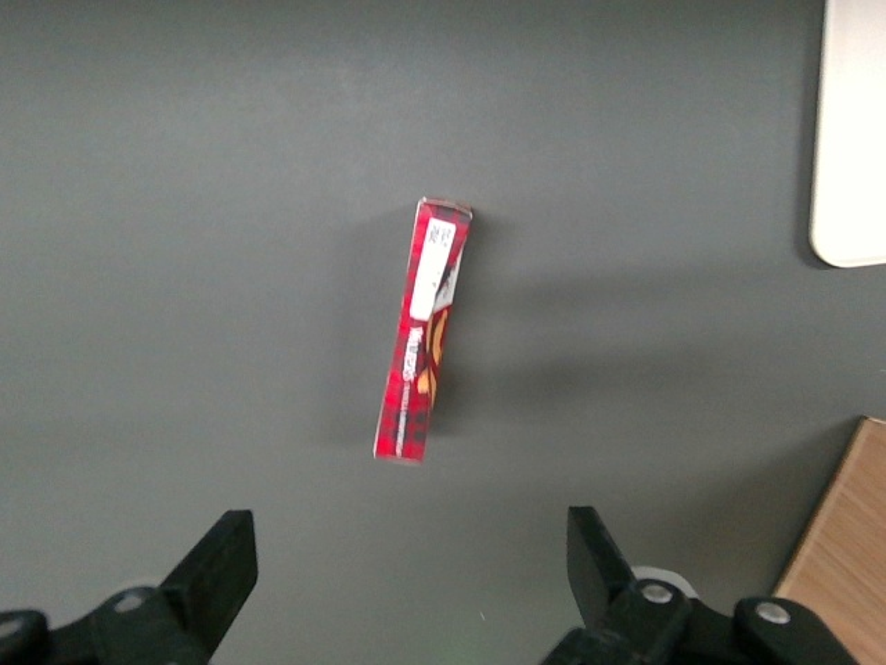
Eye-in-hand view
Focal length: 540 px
measured fingertip distance to the red cookie box near [422, 329]:
10.1 inches.
